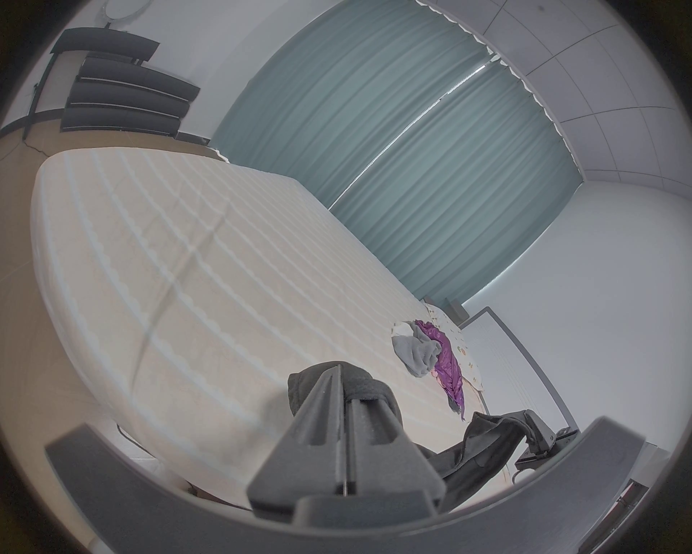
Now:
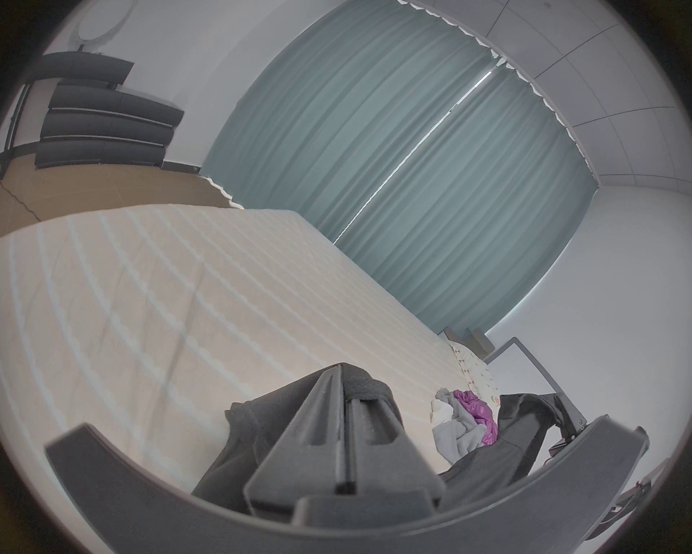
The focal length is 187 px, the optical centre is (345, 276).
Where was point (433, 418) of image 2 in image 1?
[393, 331]
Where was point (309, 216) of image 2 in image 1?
[307, 186]
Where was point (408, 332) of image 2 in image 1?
[385, 280]
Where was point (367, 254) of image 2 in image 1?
[358, 220]
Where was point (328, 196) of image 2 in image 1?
[325, 169]
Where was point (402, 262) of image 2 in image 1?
[387, 230]
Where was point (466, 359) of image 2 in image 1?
[438, 317]
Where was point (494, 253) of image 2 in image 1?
[473, 228]
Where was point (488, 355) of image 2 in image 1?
[462, 322]
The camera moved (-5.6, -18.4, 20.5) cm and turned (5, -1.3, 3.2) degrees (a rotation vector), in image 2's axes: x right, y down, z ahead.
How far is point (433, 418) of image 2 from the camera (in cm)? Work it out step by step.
In image 1: (393, 331)
Lens distortion: too large to triangulate
Estimated depth ~ 45.5 cm
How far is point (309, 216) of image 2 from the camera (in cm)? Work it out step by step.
In image 1: (307, 186)
Lens distortion: small
Without the rotation = (307, 186) rotated by (-5, 1.3, -3.2) degrees = (308, 208)
Shift in y = 208 - 216 = -8 px, too small to triangulate
Estimated depth ~ 149.4 cm
